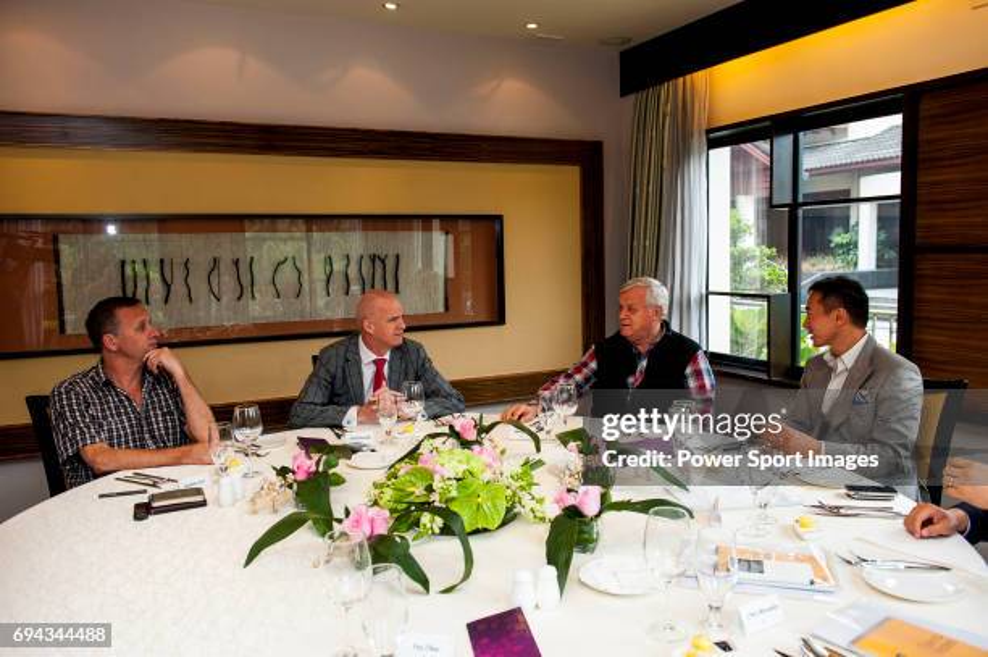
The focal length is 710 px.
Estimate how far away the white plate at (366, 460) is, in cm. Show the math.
Edge pixels: (345, 463), (391, 463)
Actual span ~ 15.1 cm
Span in the image = 391 - 345 = 46 px
Depth = focal length * actual span / span in the image = 710 * 15.1 / 46 = 233.1 cm
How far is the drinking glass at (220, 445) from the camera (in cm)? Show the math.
Edge pixels: (219, 422), (222, 473)
Actual span ~ 14.9 cm
Span in the image = sqrt((222 - 219)**2 + (473 - 422)**2) = 51 px
Depth = focal length * actual span / span in the image = 710 * 14.9 / 51 = 207.4 cm
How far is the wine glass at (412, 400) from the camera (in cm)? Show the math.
Edge pixels: (412, 380), (414, 420)
Actual span ~ 14.3 cm
Span in the image = sqrt((414 - 412)**2 + (420 - 380)**2) = 40 px
Depth = focal length * actual span / span in the image = 710 * 14.3 / 40 = 253.8 cm
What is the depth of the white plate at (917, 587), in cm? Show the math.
Edge pixels: (864, 581), (962, 588)
Actual span ~ 19.5 cm
Span in the image = sqrt((962 - 864)**2 + (588 - 581)**2) = 98 px
Depth = focal length * actual span / span in the image = 710 * 19.5 / 98 = 141.3 cm
